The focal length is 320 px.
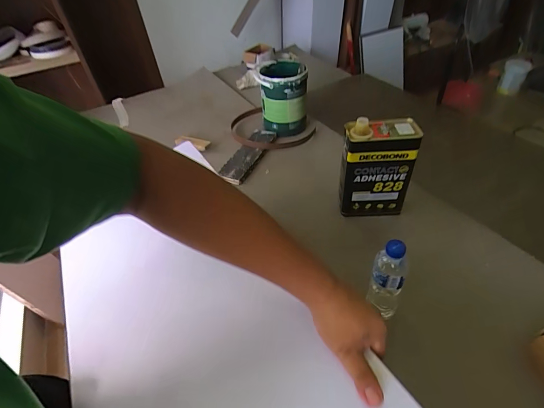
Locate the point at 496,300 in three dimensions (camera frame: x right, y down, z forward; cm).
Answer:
(46.6, 20.1, 67.1)

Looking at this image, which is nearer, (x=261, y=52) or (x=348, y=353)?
(x=348, y=353)

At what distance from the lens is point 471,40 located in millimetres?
1876

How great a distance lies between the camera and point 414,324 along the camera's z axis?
0.708 meters

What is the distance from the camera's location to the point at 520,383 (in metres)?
0.582

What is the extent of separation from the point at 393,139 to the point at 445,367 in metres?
0.488

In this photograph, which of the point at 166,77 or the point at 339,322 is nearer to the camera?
the point at 339,322

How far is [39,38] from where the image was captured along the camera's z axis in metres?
1.585

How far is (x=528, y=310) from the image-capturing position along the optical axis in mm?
620

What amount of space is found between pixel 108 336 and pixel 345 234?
60.6 centimetres

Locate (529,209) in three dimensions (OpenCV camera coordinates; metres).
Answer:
(0.679, 0.014, 0.852)

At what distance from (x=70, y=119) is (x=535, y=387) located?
2.615 ft

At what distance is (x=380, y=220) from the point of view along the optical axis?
2.849 feet

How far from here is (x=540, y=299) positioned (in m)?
0.625

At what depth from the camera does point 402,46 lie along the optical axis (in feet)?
6.877

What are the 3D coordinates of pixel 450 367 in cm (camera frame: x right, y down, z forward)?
(35.9, 32.7, 65.1)

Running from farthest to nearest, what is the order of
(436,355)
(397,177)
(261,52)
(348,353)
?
(261,52)
(397,177)
(436,355)
(348,353)

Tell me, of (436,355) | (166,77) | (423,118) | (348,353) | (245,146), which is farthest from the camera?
(166,77)

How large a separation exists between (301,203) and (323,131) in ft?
1.296

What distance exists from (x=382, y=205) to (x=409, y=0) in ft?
6.364

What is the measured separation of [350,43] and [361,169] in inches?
61.38

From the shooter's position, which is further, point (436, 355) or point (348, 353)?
point (436, 355)

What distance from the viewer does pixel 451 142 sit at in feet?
3.521
